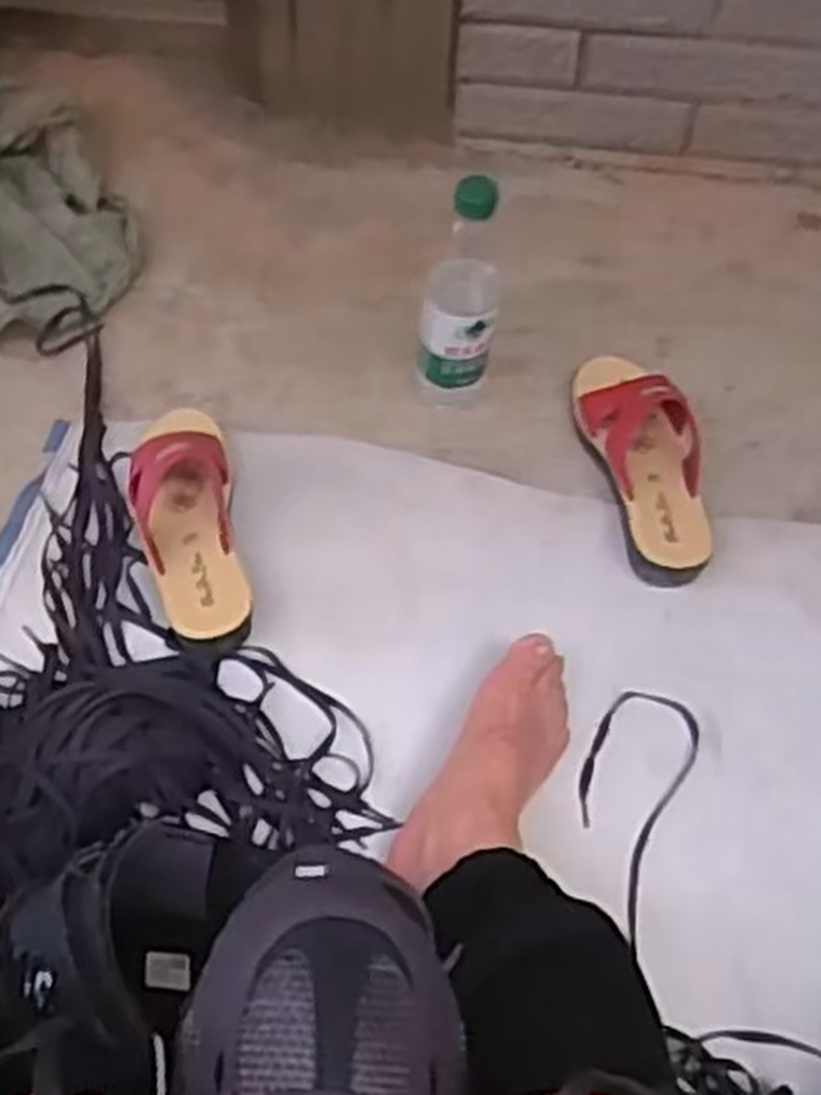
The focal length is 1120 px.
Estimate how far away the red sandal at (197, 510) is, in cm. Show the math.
Endpoints: (165, 413), (211, 643)
Real span ≈ 18.5 cm
Span in the image = √((211 - 165)² + (643 - 413)²) = 235 px
Depth = focal length × real span / span in the image = 1120 × 18.5 / 235 = 88.2 cm
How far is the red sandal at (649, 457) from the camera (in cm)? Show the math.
Endpoints: (599, 356), (692, 580)
Real span ≈ 20.3 cm
Span in the image = √((692 - 599)² + (580 - 356)²) = 243 px
Depth = focal length × real span / span in the image = 1120 × 20.3 / 243 = 93.6 cm
